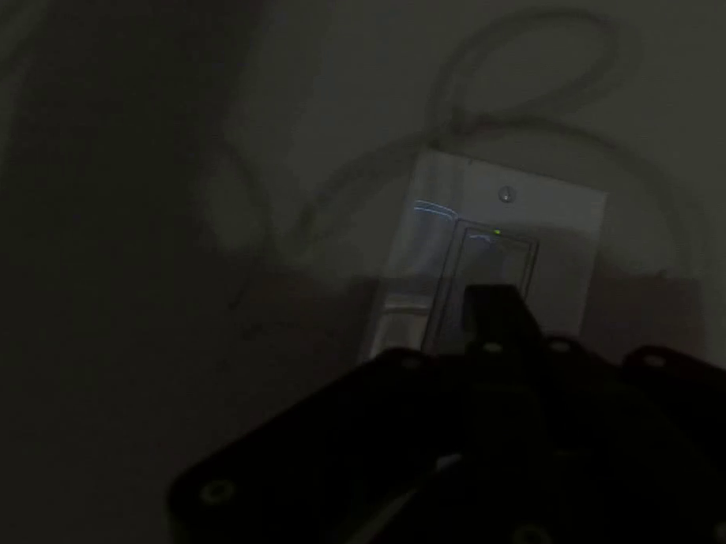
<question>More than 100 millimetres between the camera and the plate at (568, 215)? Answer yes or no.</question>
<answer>Yes.</answer>
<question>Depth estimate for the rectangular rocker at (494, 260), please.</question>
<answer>~233 millimetres.</answer>
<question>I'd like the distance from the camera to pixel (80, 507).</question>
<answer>~226 millimetres.</answer>
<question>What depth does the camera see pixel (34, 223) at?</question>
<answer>~245 millimetres.</answer>
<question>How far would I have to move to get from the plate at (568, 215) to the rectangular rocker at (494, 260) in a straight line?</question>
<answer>~38 millimetres.</answer>
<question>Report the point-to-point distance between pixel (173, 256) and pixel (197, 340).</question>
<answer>~36 millimetres.</answer>
